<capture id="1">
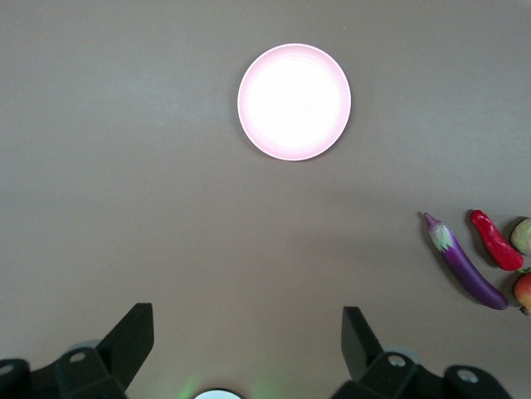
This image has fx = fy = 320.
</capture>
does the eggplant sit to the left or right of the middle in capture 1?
Right.
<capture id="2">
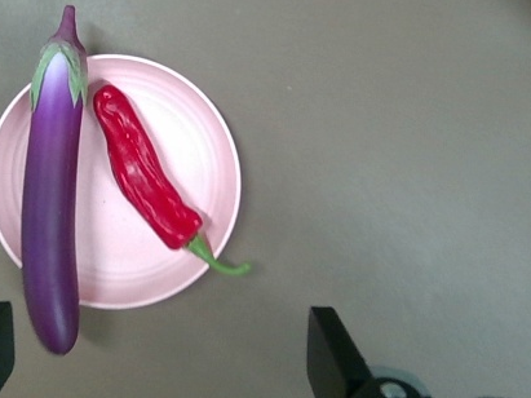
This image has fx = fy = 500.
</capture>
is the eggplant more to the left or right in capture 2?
Left.
